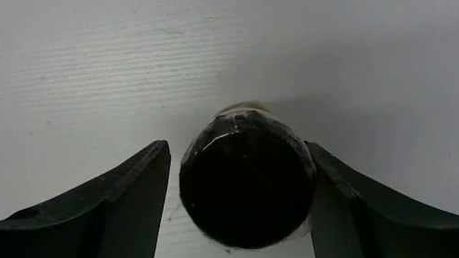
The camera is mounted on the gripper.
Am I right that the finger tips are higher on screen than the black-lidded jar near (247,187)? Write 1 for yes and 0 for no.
1
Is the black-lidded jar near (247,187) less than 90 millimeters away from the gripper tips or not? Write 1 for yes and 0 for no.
1
